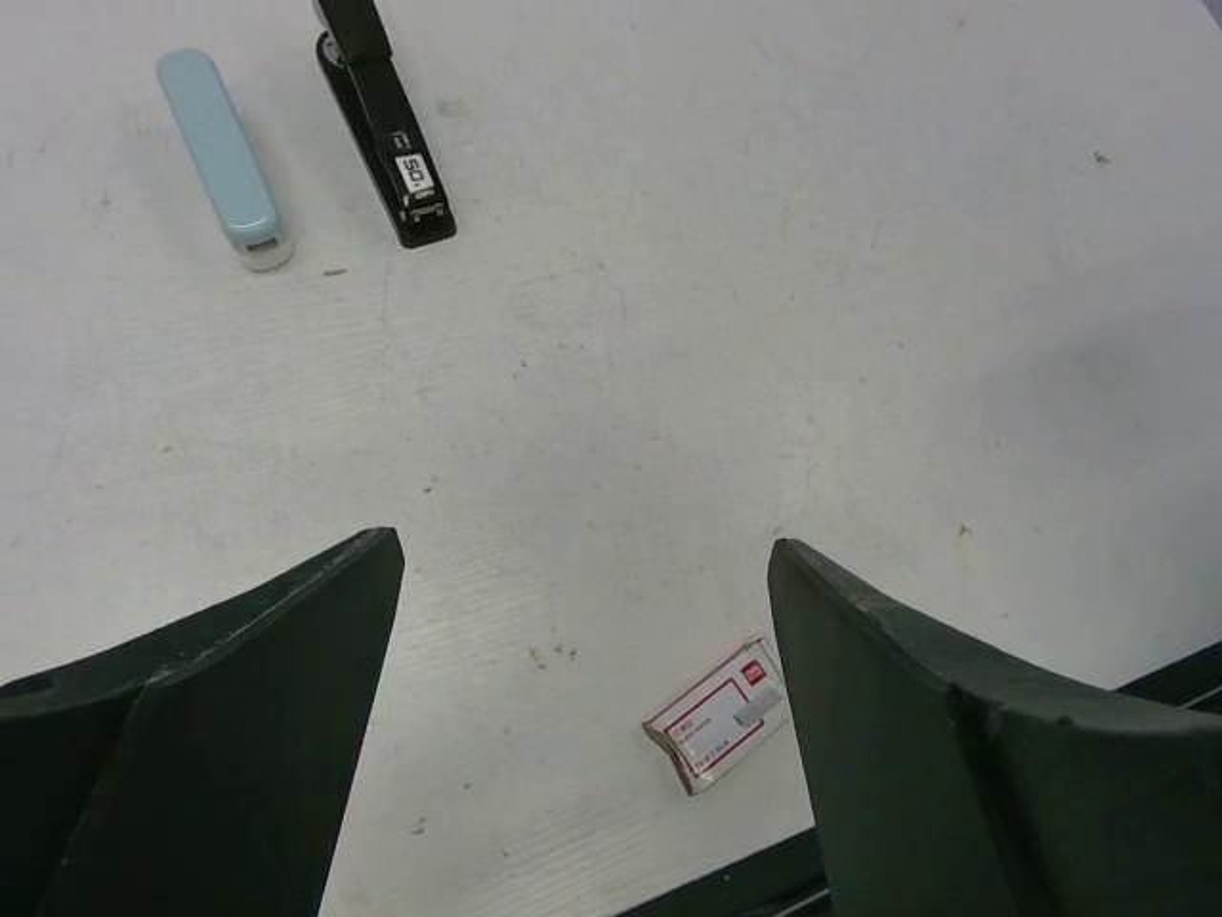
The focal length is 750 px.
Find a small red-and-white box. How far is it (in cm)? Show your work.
Location: (716, 715)
Opposite edges: (699, 680), (752, 748)
Span in the image = √((752 − 699)² + (748 − 680)²) = 86 px
Actual span ≈ 4.0 cm
Distance = focal length × actual span / span in the image = 750 × 4.0 / 86 = 34.9 cm
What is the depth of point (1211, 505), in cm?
45.0
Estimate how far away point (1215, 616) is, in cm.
42.7
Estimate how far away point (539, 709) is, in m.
0.351
